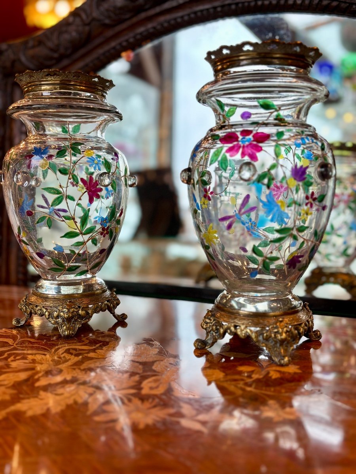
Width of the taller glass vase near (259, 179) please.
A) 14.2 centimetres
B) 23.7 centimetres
A)
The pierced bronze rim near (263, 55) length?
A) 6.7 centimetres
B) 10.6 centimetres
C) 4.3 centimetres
B)
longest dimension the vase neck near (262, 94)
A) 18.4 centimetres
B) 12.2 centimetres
B)
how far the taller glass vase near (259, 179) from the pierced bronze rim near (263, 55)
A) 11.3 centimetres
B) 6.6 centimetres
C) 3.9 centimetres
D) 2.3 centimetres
A)
